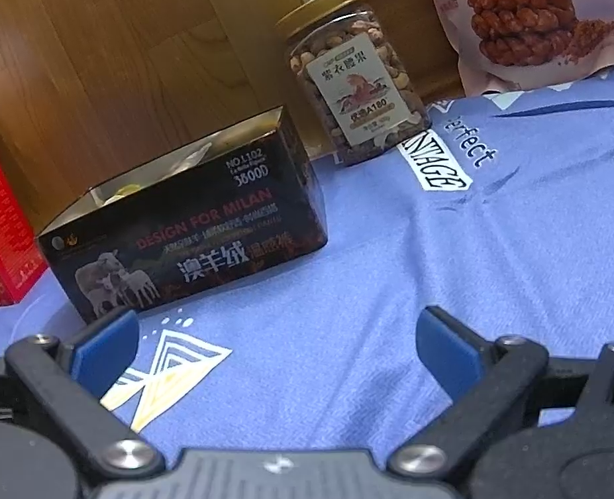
the surface at <225, 382> camera distance (centimetres): 23.9
more distant of the surface at <134, 399> / the surface at <24, 162>: surface at <24, 162>
viewer distance to the surface at <152, 32> (centimetres): 46.5
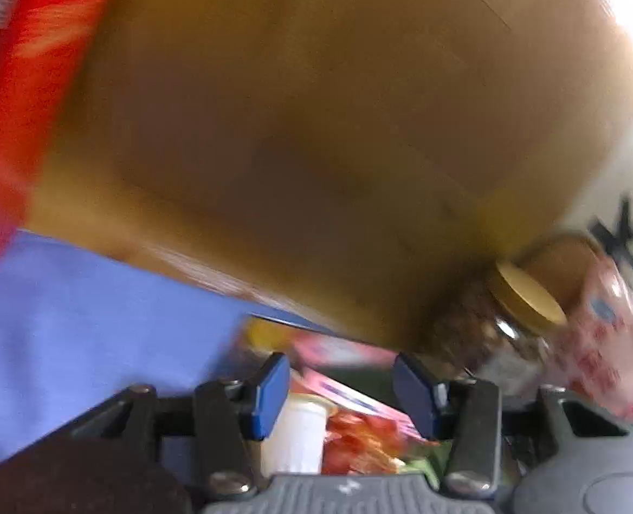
the surface at <625, 439> camera distance (centimetres): 5.7
more distant of the surface at <291, 187> / the surface at <484, 100>: surface at <291, 187>
viewer distance to the surface at <559, 222> (centimetres): 36.3
